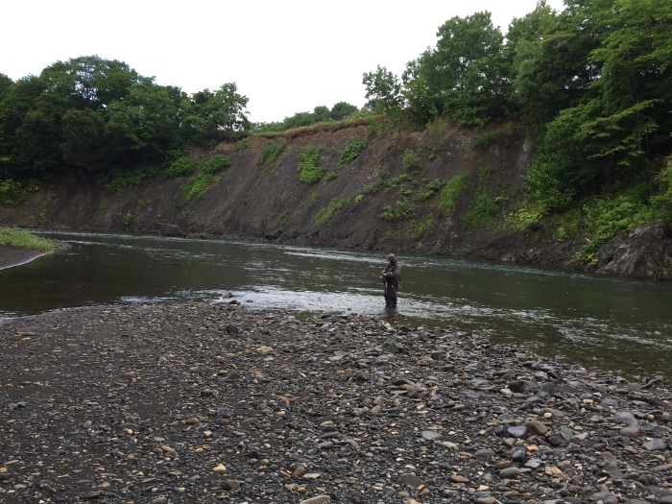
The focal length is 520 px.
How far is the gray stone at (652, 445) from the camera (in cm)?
616.6
